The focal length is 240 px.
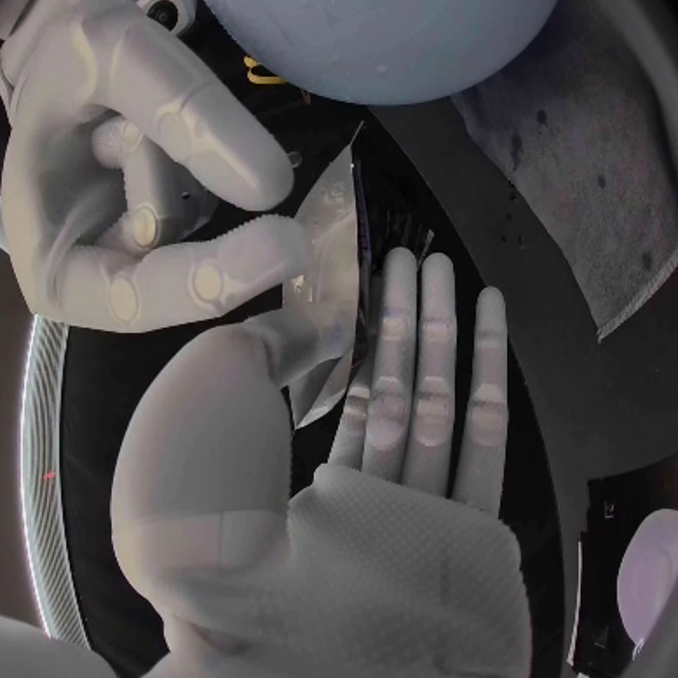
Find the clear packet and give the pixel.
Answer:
(332, 267)

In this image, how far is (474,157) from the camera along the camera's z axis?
7.61 inches

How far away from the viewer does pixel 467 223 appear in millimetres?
233

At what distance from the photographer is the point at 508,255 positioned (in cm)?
19.6

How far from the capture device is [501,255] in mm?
204

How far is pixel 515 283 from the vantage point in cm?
19.8

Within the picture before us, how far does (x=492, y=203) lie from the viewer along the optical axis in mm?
194

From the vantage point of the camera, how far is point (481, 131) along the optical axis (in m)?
0.161

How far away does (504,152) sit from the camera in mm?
149
